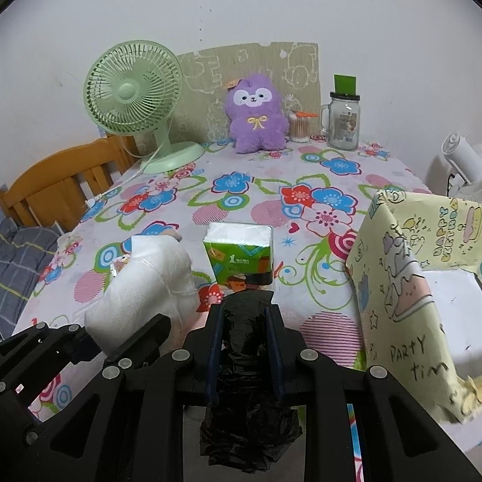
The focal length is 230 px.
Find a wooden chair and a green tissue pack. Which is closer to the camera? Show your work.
Wooden chair: at (60, 181), depth ≈ 64.3 cm
Green tissue pack: at (240, 256), depth ≈ 17.5 cm
Compare the depths: 17.5 < 64.3
Closer to the camera: green tissue pack
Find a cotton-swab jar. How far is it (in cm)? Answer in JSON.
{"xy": [299, 128], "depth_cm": 50.3}
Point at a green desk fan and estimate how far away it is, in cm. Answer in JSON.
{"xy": [134, 96], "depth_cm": 32.6}
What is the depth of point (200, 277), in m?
0.245
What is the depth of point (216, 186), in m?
0.392
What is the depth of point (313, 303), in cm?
20.4
